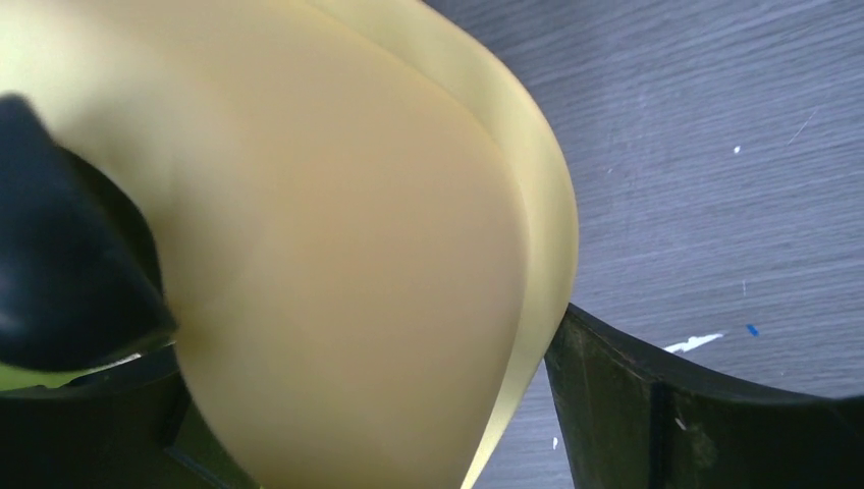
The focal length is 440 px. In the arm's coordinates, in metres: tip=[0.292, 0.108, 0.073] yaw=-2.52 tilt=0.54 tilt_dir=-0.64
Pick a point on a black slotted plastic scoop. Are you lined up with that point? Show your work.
Black slotted plastic scoop: at (85, 315)
Where the gripper would land: (444, 240)
Gap right in the image: about -0.029 m
Gap up in the image: about 0.040 m (measured parallel to the ground, though from here the point appears below the landing spot)
Image right, in the arm's axes = (cos(yaw), sin(yaw)) = (cos(-2.52), sin(-2.52)) = (-0.813, -0.582)
Image up, in the arm's axes = (-sin(yaw), cos(yaw)) = (0.582, -0.813)
Move = gap right * image right + gap up * image up = -0.029 * (-0.813, -0.582) + 0.040 * (0.582, -0.813) = (0.047, -0.016) m
Goal = tip + move = (0.292, 0.108) + (0.047, -0.016) = (0.339, 0.092) m
Distance to move = sqrt(0.047^2 + (-0.016)^2) = 0.050 m
Lined up (within 0.02 m)? 0.050 >= 0.02, so no
